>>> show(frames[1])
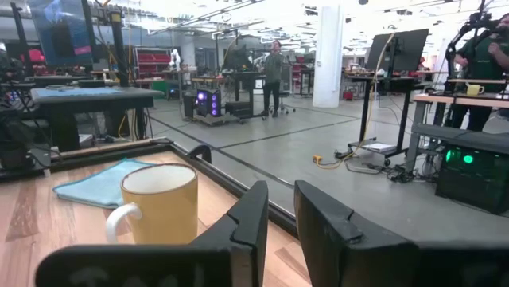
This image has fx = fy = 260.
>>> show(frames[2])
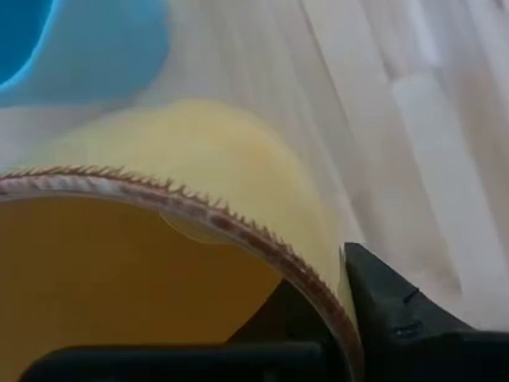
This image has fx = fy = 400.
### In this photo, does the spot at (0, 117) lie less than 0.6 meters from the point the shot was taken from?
yep

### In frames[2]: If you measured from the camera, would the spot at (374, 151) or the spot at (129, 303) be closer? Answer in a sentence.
For the spot at (374, 151) versus the spot at (129, 303), closer to the camera is the spot at (129, 303).

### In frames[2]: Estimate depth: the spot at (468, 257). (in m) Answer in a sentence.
The distance between the camera and the spot at (468, 257) comes out to 0.34 meters.

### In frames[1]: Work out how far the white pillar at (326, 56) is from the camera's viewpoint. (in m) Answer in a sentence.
From the lens, the white pillar at (326, 56) is about 5.07 meters away.

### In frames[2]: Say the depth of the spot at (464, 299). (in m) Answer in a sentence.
The camera sees the spot at (464, 299) at a depth of 0.35 meters.

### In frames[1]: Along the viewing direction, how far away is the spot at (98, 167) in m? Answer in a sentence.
From the lens, the spot at (98, 167) is about 0.67 meters away.

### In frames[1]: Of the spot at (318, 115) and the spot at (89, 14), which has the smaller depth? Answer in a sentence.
Out of the spot at (318, 115) and the spot at (89, 14), closest to the camera is the spot at (89, 14).

